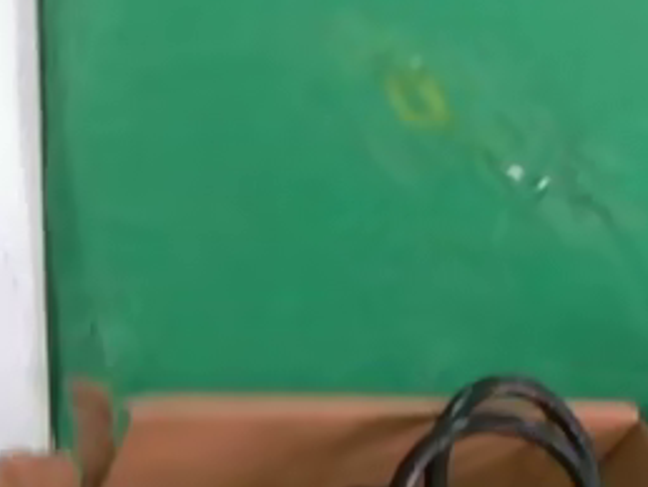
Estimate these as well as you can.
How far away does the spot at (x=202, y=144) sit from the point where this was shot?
16.3in.
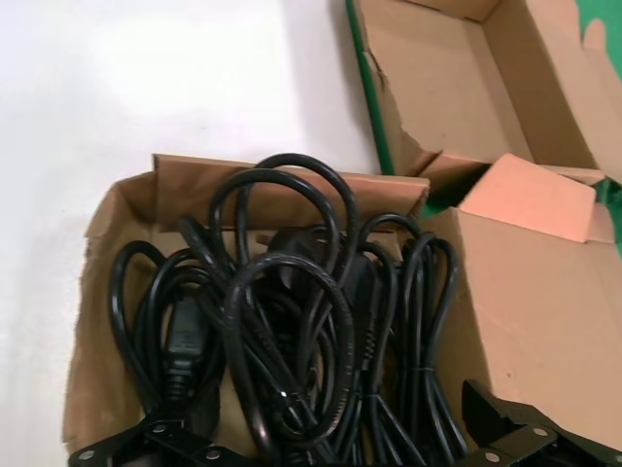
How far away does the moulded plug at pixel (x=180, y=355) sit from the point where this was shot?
7.8in.
